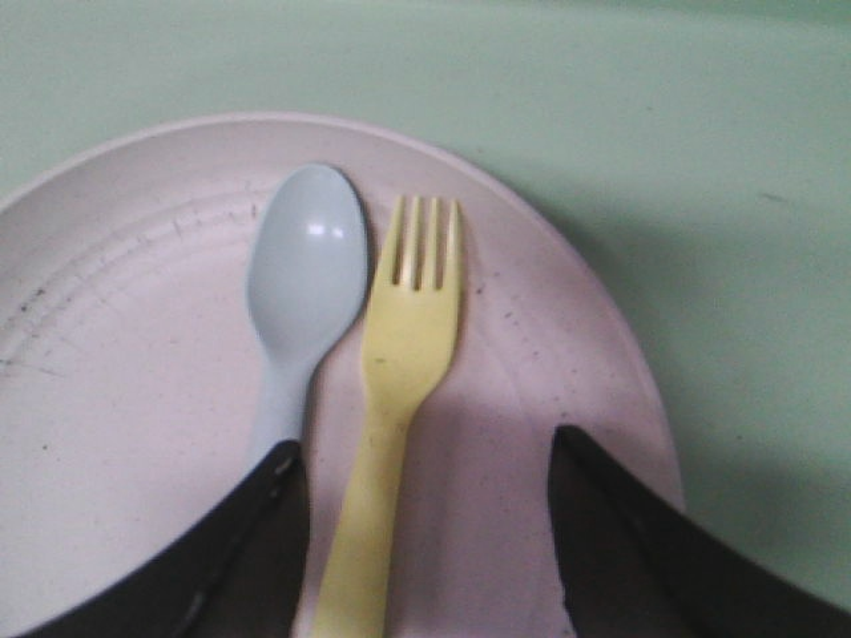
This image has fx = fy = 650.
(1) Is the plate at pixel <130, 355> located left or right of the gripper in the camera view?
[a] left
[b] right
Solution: [a] left
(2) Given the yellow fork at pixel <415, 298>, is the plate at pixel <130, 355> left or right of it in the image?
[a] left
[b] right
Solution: [a] left
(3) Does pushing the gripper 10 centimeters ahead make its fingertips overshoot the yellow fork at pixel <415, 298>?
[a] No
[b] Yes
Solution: [b] Yes
